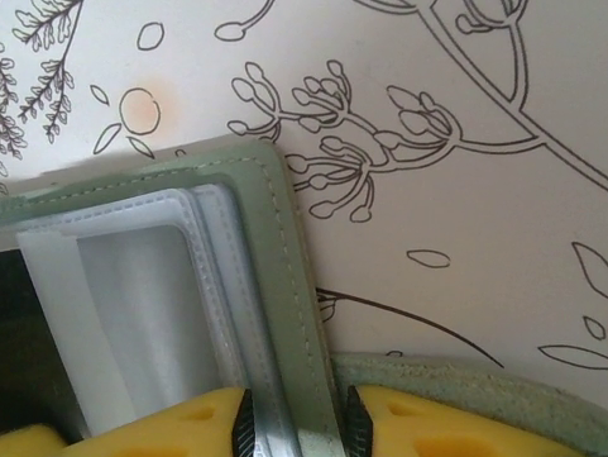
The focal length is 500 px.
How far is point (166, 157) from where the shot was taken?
0.305 feet

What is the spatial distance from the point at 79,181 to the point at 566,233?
0.299 ft

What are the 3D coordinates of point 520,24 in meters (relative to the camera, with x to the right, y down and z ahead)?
(0.030, -0.028, 0.067)

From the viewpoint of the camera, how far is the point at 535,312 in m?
0.078

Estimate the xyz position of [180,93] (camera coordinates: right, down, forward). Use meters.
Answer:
(-0.022, -0.024, 0.088)

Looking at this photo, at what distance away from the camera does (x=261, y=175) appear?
0.278 ft

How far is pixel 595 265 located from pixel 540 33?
0.034m

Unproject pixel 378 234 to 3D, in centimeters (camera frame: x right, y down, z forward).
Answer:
(1.3, 0.1, 8.3)

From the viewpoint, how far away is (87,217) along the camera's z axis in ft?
0.325

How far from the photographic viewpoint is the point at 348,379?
0.093m

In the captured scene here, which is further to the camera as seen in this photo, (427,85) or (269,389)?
(269,389)

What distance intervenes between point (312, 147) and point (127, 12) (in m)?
0.042

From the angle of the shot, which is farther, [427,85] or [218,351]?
[218,351]

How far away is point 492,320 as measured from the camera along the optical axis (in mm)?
81

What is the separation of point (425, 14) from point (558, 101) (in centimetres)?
2.2

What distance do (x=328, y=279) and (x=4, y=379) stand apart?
8.8 centimetres

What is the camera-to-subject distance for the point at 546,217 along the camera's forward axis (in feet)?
0.242

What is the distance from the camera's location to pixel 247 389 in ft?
0.290

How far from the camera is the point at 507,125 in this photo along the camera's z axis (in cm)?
7.2

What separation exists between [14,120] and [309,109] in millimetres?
67
